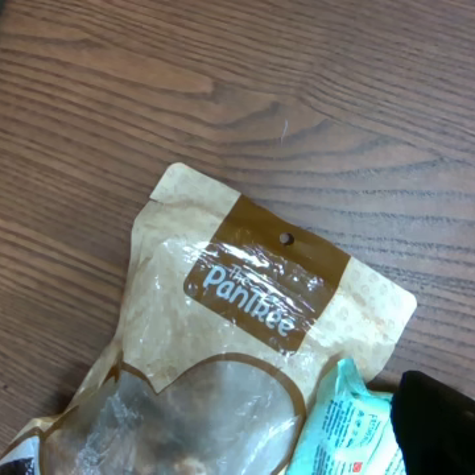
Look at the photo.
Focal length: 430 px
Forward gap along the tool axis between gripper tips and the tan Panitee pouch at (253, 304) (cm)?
About 11.4cm, forward only.
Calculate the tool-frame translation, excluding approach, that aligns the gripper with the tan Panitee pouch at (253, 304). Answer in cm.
It's 3.6cm right and 5.6cm down in the gripper's frame.
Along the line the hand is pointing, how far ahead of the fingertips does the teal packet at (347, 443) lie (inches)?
The teal packet at (347, 443) is 2.7in ahead.
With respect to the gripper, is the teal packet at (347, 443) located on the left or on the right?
Pretty sure it's right.
